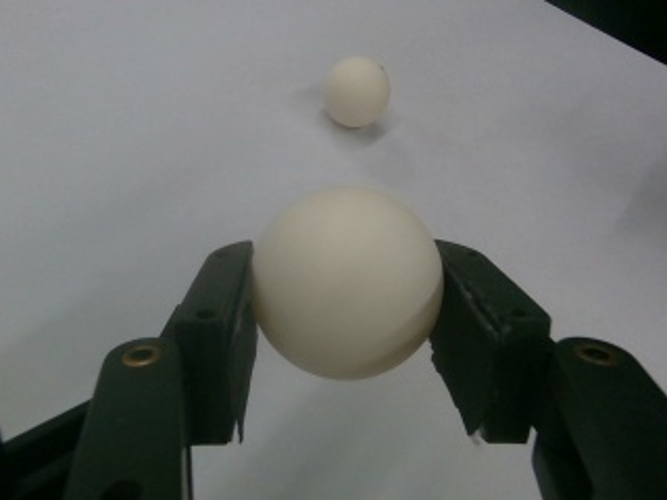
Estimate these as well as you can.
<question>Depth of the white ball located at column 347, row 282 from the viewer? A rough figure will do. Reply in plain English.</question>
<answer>The range from the camera to the white ball located at column 347, row 282 is 7 centimetres.</answer>
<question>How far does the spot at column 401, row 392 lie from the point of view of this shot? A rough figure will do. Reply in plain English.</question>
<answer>The distance from the camera to the spot at column 401, row 392 is 19 centimetres.</answer>
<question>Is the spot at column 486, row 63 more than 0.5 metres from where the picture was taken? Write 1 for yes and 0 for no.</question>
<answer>0</answer>
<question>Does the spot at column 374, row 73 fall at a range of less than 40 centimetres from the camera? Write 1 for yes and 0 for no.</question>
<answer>1</answer>
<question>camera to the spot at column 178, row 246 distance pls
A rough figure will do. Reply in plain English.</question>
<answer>The spot at column 178, row 246 lies at roughly 20 centimetres from the camera.</answer>
